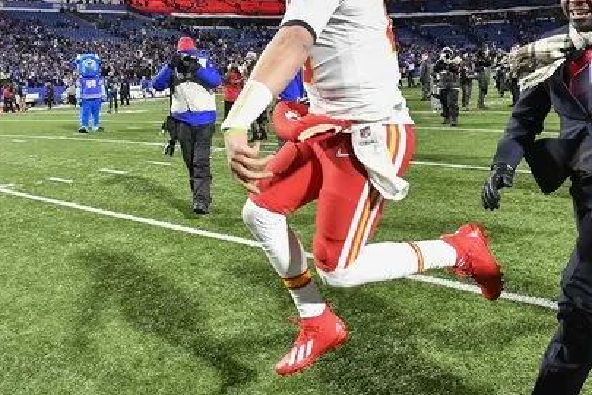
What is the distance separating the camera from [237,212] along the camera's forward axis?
7.98 m

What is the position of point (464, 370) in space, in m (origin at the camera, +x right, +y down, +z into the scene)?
(0.86, 0.88, 3.51)

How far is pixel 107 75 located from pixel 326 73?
93.9 ft

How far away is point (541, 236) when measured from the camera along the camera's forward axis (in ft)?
19.9

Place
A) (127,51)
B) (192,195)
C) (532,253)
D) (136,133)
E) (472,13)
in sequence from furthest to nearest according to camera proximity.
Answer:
(472,13) > (127,51) > (136,133) > (192,195) > (532,253)

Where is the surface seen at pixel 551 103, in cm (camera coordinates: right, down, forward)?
(109, -40, 285)

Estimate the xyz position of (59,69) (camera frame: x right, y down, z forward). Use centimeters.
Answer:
(-1491, -810, 4377)

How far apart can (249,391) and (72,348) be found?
135 cm

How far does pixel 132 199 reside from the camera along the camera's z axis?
908 cm

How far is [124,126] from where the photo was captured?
20507mm

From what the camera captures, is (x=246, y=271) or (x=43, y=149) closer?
(x=246, y=271)

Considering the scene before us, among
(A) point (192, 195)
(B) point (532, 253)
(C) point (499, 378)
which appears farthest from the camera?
(A) point (192, 195)

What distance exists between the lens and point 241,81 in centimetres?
1331

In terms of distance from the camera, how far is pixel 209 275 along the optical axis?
218 inches

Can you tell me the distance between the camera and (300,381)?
3.57 metres

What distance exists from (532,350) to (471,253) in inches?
26.2

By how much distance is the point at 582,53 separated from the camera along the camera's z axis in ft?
8.48

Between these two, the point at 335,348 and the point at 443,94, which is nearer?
the point at 335,348

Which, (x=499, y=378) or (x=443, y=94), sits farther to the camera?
(x=443, y=94)

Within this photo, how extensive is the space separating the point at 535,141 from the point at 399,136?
593mm

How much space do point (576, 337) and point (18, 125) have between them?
2300cm

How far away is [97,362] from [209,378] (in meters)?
0.75

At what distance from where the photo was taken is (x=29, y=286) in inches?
220
